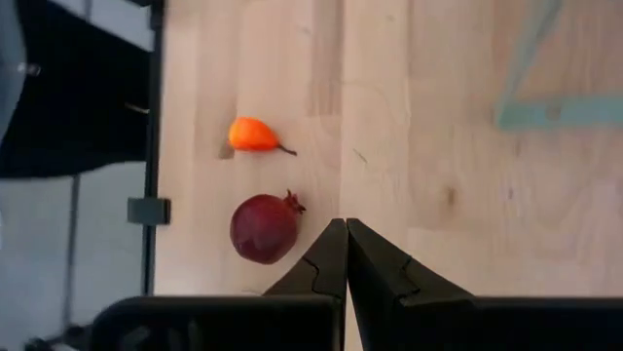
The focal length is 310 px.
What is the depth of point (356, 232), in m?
0.091
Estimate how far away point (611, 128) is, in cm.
15.6
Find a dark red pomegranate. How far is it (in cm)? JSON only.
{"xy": [265, 218], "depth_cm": 19.8}
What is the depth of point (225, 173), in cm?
26.0
